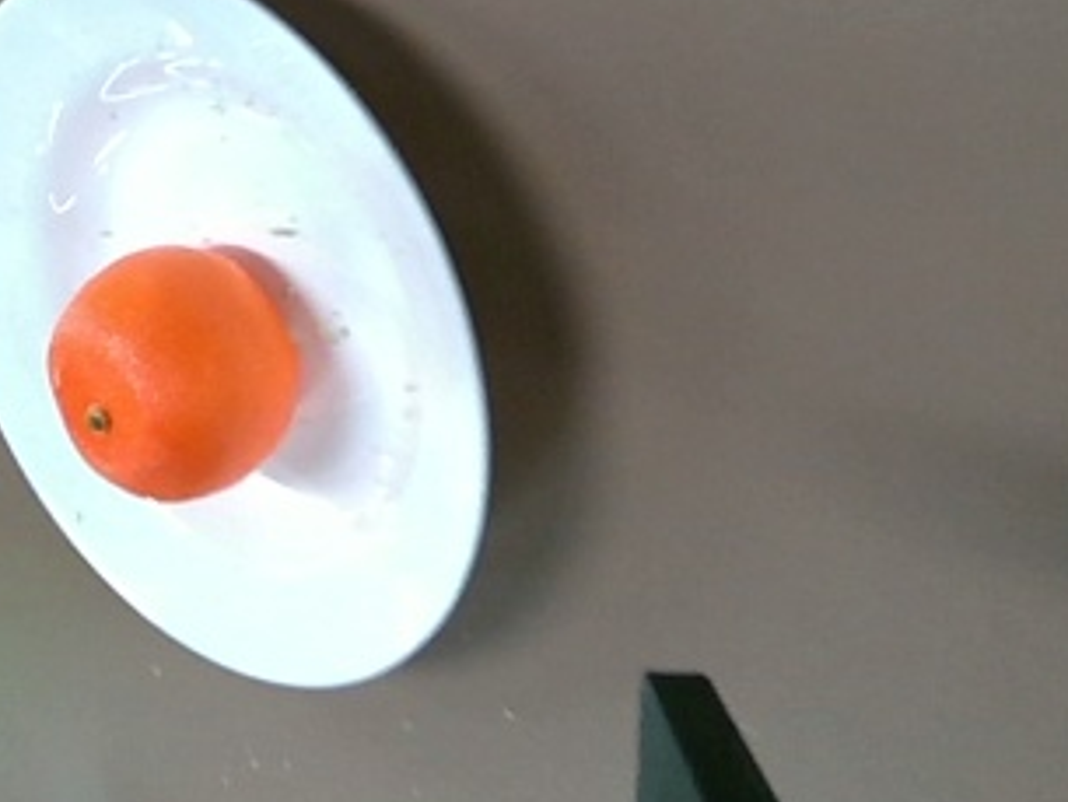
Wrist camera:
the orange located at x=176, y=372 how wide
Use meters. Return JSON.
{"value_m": 0.078}
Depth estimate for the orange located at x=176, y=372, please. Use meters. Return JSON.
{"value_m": 0.366}
